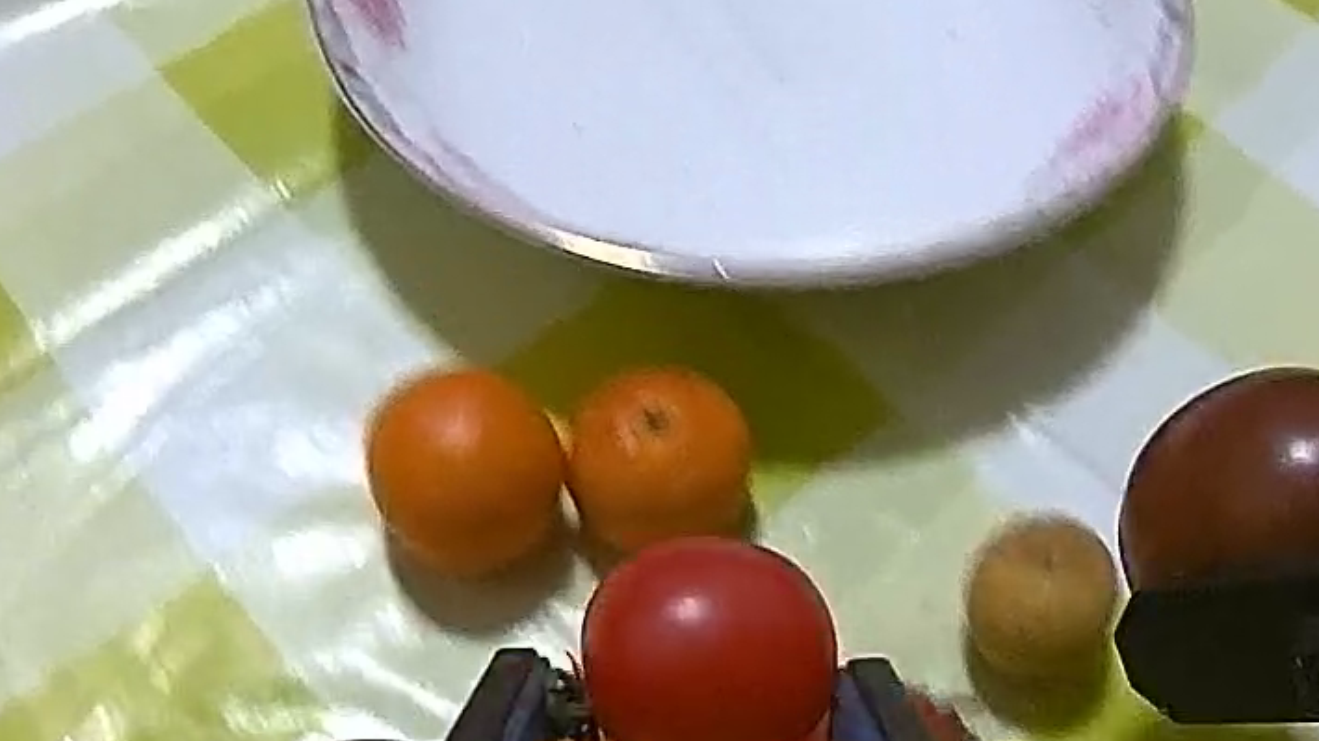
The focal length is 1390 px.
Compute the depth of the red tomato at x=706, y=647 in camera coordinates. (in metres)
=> 0.145 m
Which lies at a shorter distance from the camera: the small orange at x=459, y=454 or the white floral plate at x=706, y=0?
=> The small orange
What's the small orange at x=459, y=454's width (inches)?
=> 1.2 in
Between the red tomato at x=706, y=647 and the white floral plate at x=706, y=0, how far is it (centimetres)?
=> 19.1 cm
